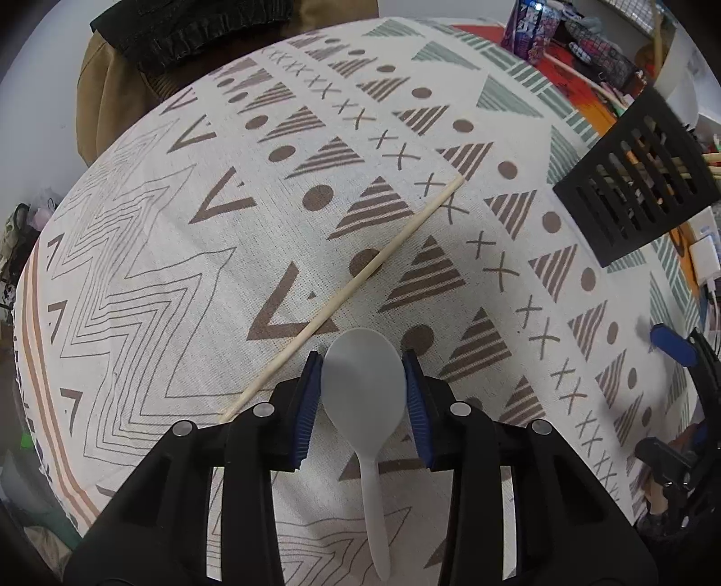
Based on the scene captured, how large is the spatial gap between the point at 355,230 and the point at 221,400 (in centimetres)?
11.4

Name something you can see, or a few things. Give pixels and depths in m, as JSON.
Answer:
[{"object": "white plastic spoon", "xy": [363, 383], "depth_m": 0.122}, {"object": "single wooden chopstick", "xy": [347, 289], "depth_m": 0.138}, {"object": "patterned tablecloth", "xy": [180, 271], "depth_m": 0.138}]

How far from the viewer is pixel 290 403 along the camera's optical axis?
3.40 inches

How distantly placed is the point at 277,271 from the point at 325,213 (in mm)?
41

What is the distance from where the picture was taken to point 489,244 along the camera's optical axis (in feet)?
0.481

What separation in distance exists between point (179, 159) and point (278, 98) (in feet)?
0.302

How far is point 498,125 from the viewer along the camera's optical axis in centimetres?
17.5

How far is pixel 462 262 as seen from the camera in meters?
0.143

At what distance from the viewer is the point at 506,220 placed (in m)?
0.152

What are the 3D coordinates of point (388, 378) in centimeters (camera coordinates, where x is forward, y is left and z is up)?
(12.0, -1.3, -4.1)

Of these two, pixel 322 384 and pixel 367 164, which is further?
pixel 367 164

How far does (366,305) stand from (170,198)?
15.3 centimetres

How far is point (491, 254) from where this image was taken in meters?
0.145

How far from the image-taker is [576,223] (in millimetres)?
158

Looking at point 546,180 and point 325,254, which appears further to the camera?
point 546,180

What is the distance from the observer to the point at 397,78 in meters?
0.187

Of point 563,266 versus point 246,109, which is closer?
point 563,266

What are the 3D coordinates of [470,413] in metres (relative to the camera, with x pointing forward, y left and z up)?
(0.075, -0.034, -0.038)
